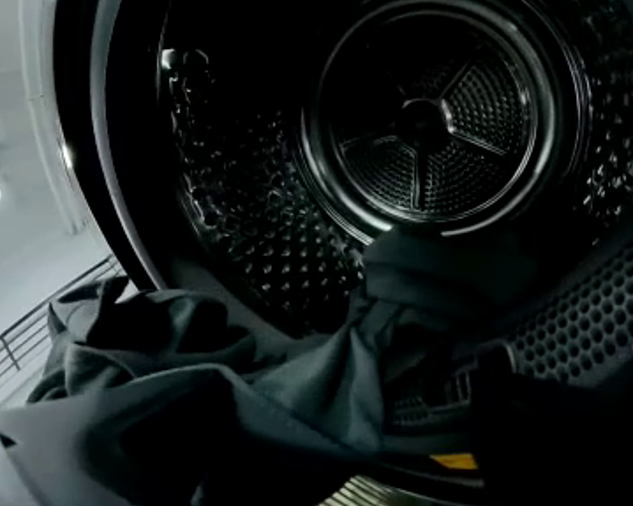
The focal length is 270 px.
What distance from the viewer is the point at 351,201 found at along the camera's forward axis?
24.29 inches

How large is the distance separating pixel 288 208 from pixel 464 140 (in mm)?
383

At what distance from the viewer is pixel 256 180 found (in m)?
0.517

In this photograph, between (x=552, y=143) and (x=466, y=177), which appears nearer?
(x=552, y=143)

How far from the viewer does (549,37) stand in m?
0.237

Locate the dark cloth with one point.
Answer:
(217, 397)

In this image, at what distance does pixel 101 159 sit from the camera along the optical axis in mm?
199

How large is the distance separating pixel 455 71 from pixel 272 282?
0.503 meters

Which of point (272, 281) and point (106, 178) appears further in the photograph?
point (272, 281)

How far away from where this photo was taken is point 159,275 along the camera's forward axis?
0.875 feet

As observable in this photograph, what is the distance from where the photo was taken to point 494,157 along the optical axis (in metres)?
0.413

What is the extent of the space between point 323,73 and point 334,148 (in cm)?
16.9

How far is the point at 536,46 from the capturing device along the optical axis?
0.261 m

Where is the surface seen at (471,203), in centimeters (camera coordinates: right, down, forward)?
(31.3, -9.9, 47.9)

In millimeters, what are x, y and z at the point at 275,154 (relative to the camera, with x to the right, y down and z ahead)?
(-91, -216, 560)

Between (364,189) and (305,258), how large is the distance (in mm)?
221

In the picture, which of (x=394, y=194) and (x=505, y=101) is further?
(x=394, y=194)

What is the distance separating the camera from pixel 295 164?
1.957 ft
